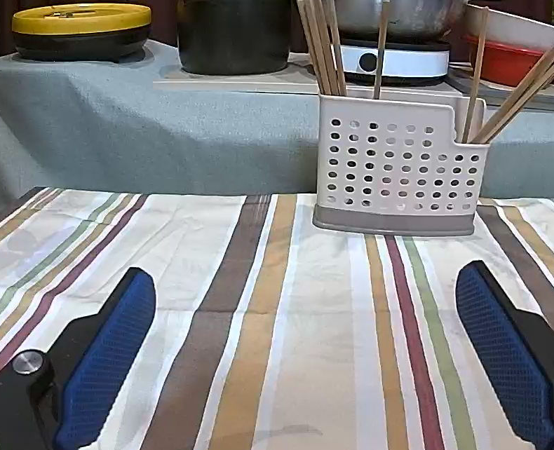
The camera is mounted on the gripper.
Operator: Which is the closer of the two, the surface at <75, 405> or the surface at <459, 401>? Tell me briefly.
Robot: It's the surface at <75, 405>.
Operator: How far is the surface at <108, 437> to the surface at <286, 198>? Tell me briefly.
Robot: Approximately 0.372 m.
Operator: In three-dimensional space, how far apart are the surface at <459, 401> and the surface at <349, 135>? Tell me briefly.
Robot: roughly 0.277 m
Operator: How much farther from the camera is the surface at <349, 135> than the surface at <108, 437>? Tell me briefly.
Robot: It's 0.200 m farther away.
